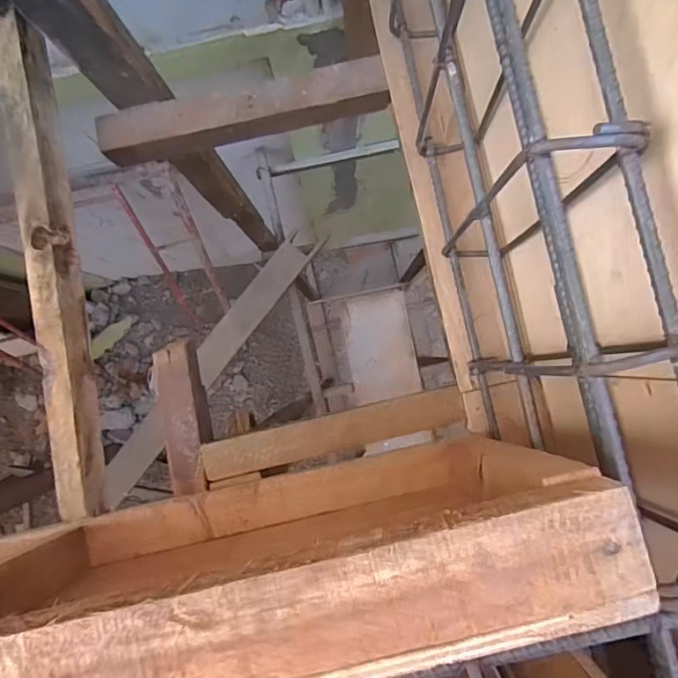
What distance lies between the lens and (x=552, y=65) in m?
0.463

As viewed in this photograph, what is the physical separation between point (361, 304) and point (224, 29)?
37.44 inches

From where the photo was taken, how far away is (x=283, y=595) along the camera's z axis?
264 mm

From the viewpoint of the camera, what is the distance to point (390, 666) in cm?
25.9

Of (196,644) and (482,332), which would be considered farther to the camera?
(482,332)

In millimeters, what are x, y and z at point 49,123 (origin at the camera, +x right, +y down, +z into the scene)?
(-377, -281, 643)

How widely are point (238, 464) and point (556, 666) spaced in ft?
1.398

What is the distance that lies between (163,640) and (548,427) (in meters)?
0.520

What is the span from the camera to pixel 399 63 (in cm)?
66.1

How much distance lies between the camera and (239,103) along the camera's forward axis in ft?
2.256

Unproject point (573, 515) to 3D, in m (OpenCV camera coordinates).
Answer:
(0.124, 0.093, 0.260)

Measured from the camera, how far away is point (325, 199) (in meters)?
2.236

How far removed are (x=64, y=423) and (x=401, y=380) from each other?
4.192 ft

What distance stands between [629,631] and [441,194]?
0.514m

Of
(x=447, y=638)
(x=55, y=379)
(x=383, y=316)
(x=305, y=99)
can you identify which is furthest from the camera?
(x=383, y=316)

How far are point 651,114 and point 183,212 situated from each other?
179.7cm

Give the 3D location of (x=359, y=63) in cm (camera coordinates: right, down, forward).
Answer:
(2.9, -38.3, 68.7)

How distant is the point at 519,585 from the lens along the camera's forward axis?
259mm

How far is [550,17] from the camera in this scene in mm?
446

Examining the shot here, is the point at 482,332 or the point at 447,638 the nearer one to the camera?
the point at 447,638

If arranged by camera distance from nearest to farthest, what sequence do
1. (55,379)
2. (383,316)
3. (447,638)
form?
(447,638), (55,379), (383,316)

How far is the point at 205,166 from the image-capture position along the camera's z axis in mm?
955

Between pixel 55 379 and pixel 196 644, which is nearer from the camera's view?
pixel 196 644
